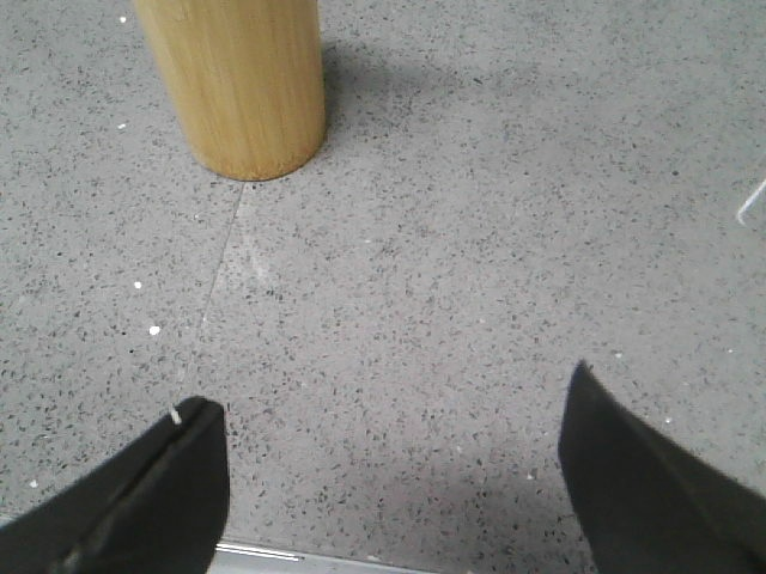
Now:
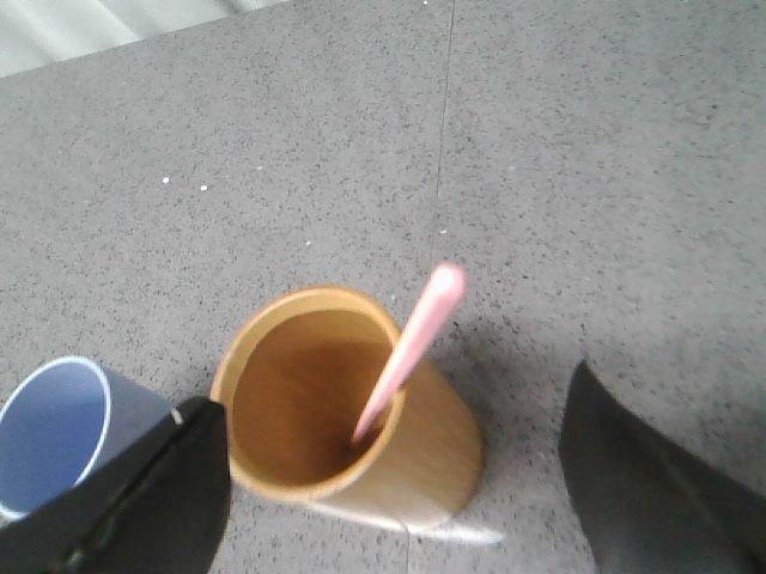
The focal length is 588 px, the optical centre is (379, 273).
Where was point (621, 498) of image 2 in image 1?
on the gripper
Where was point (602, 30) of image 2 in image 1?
out of view
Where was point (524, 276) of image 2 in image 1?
[384, 18]
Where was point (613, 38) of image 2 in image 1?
out of view
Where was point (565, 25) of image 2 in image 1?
out of view
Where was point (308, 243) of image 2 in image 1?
out of view
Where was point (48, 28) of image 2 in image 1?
out of view
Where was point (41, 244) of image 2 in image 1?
out of view
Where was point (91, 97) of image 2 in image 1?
out of view
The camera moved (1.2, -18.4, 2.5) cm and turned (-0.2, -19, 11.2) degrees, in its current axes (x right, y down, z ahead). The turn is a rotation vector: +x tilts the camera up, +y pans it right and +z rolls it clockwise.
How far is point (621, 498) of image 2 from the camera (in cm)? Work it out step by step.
Match in image 1: it moves with the camera, so can't triangulate
Depth ~ 9.0 cm
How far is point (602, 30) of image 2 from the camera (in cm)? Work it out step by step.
Match in image 1: out of view, so can't triangulate
Depth ~ 41.9 cm
